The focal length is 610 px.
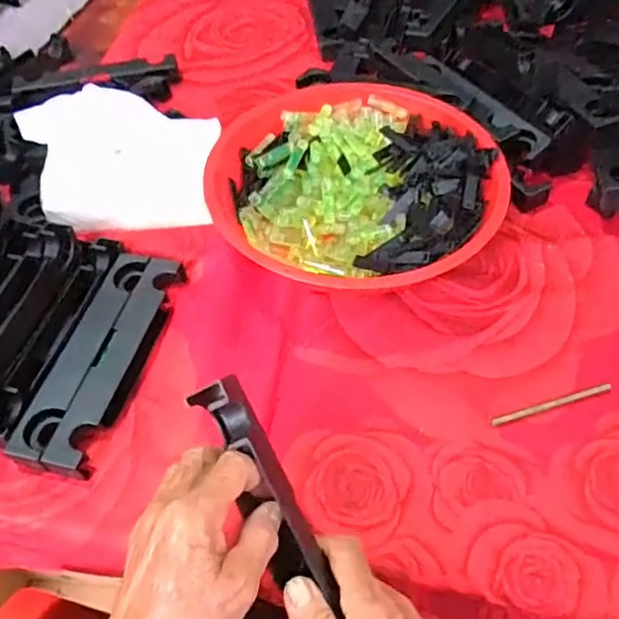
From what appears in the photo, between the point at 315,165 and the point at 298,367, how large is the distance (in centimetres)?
18.4

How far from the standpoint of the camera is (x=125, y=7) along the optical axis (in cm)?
90.6

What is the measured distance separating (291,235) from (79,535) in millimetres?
291

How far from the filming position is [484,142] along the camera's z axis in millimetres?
539

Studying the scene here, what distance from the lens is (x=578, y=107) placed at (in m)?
0.597

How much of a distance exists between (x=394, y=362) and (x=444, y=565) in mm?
152

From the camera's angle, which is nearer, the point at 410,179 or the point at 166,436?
the point at 166,436

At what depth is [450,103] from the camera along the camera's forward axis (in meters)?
0.568

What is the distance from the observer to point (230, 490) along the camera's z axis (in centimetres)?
31.0

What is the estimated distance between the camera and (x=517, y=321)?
1.674ft

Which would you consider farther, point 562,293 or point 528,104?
point 528,104

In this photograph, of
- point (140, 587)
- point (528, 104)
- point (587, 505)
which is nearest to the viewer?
point (140, 587)

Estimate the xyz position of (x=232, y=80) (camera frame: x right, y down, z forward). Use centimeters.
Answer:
(-9.5, -28.0, 74.7)

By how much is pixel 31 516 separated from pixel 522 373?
38.0 centimetres

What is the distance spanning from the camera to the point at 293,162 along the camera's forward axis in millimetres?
566

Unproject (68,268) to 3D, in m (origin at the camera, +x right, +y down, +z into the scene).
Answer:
(-0.208, -0.036, 0.527)

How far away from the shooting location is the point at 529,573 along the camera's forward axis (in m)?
0.397

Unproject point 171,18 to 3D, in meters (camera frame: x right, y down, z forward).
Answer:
(-0.191, -0.401, 0.841)

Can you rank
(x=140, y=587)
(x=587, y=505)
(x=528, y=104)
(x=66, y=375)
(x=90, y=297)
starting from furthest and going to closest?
1. (x=528, y=104)
2. (x=90, y=297)
3. (x=66, y=375)
4. (x=587, y=505)
5. (x=140, y=587)

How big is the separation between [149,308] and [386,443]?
0.723 feet

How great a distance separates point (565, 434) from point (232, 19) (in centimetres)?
68.9

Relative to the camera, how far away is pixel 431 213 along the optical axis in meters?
0.506
